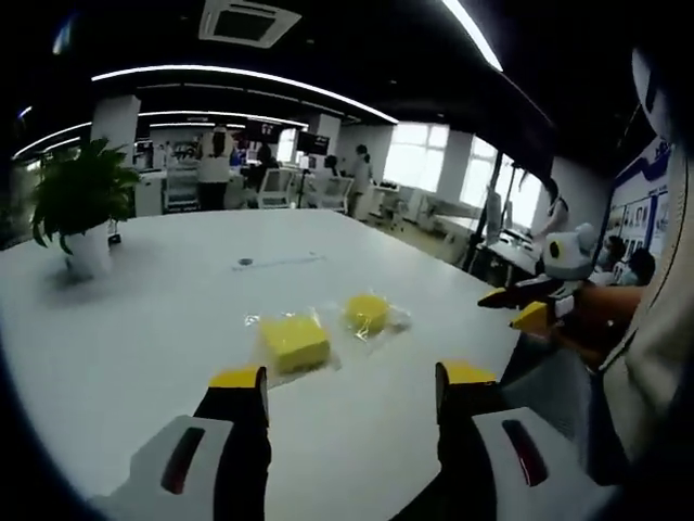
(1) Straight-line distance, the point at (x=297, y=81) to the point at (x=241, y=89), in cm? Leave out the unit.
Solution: 178.8
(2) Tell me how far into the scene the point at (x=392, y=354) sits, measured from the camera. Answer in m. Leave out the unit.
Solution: 0.365
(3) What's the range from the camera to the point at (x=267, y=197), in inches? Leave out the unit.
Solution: 106.3
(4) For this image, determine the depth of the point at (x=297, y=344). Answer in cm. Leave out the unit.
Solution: 29.5
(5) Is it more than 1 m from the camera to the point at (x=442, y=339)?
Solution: Nope.
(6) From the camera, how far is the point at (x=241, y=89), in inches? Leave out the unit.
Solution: 149.7
